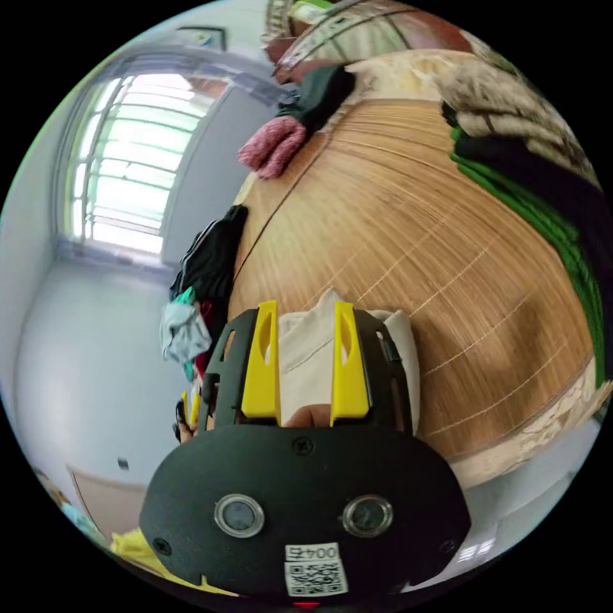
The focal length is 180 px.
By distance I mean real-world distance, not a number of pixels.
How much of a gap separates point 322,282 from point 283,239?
0.245m

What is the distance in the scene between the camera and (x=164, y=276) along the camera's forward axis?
2280 millimetres

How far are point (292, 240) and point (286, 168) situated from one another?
1.402ft

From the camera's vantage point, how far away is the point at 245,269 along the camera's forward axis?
0.716 metres

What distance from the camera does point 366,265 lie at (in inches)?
10.67

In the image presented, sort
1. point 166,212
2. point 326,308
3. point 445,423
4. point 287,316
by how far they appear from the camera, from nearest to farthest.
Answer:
point 445,423, point 326,308, point 287,316, point 166,212

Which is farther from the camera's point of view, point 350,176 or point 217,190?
point 217,190

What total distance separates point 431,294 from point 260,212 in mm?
749

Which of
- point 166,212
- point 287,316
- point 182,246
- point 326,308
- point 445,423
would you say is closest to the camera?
point 445,423

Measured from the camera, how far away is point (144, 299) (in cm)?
195.2

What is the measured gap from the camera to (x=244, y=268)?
0.732 m

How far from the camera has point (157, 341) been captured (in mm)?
1832

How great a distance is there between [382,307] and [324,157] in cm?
49.4

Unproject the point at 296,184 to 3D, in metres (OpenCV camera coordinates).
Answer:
(-0.026, -0.421, 0.512)

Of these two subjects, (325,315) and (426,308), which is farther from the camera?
(325,315)

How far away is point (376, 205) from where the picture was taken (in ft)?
0.883

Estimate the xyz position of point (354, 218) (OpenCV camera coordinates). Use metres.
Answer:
(0.096, -0.174, 0.306)

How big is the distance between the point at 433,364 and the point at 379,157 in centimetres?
39.1

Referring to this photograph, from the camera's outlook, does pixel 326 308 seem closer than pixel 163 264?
Yes

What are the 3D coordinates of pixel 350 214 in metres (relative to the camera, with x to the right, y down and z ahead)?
(0.091, -0.188, 0.315)

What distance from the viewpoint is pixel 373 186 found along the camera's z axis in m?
0.277

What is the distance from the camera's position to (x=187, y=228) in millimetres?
1904

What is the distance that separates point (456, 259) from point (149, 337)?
2.764 meters
